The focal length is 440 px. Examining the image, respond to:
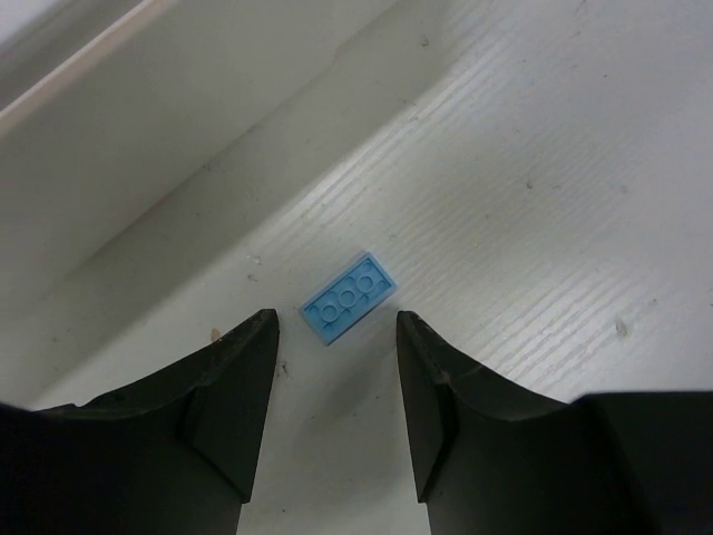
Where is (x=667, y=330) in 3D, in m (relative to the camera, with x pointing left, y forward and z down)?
(-0.110, 0.153, 0.020)

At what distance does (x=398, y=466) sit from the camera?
0.15 m

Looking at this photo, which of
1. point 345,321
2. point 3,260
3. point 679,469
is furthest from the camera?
point 345,321

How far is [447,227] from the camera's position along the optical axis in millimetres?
155

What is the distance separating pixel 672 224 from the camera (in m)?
0.15

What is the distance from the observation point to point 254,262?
155 millimetres

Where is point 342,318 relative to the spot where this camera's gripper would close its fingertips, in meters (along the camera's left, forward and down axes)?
(0.000, 0.003, -0.001)

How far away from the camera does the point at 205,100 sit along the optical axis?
0.12m

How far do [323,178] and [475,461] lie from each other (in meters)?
0.12

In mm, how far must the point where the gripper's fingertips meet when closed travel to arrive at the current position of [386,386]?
28

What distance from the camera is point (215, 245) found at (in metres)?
0.15

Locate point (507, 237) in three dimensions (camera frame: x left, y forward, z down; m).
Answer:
(-0.053, 0.154, -0.013)

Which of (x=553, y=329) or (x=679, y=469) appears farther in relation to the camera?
(x=553, y=329)

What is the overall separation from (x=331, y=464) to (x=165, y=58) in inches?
5.22

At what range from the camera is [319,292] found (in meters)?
0.15

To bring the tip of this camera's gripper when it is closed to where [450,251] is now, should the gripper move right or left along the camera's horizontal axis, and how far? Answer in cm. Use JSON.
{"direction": "right", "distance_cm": 3.8}

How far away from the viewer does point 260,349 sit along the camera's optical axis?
12.5 centimetres

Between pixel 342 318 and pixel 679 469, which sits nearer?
pixel 679 469

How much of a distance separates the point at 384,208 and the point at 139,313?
9.5cm

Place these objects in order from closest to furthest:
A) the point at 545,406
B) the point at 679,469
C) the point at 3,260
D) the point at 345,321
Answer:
the point at 679,469
the point at 545,406
the point at 3,260
the point at 345,321

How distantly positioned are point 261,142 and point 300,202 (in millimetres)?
26

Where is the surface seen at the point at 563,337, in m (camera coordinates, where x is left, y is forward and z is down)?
(-0.072, 0.154, 0.022)

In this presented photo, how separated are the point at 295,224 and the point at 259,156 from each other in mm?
28

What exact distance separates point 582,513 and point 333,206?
12.8 centimetres

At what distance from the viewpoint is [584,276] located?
0.15 m

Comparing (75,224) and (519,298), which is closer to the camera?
(75,224)

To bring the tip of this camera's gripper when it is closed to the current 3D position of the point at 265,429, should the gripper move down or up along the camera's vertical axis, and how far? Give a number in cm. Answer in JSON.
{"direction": "down", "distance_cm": 3.9}
